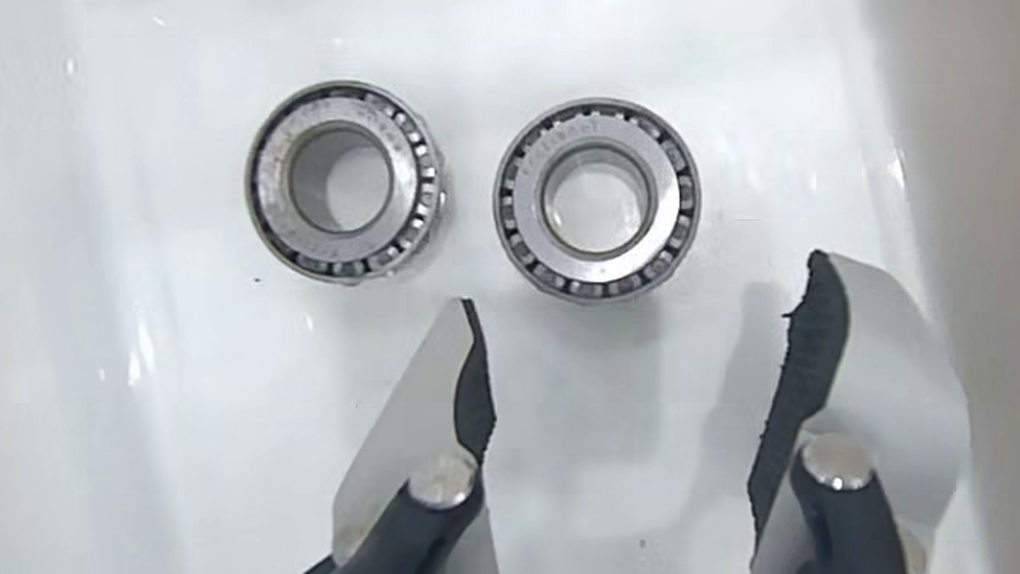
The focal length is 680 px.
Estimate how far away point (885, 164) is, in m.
0.14
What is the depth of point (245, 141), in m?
0.14
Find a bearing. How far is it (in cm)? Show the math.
Position in the image: (573, 144)
Edge pixels: (495, 200), (698, 200)
Span in the image = 698 - 495 = 203 px
Actual span ≈ 3.8 cm
Depth = focal length × actual span / span in the image = 680 × 3.8 / 203 = 12.7 cm
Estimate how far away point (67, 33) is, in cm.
14.4
